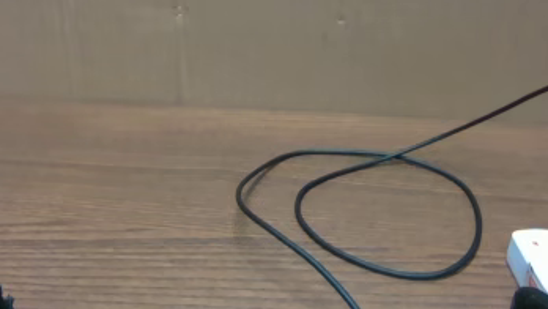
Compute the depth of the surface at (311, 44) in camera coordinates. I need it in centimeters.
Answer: 59.6 cm or so.
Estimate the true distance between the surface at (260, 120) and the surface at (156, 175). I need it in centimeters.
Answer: I'd say 16.4 cm.
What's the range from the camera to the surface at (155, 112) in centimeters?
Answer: 62.7 cm, roughly.
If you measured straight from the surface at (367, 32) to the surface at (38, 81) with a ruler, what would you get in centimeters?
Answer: About 42.5 cm apart.
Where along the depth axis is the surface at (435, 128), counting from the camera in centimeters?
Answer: Around 59.3 cm.
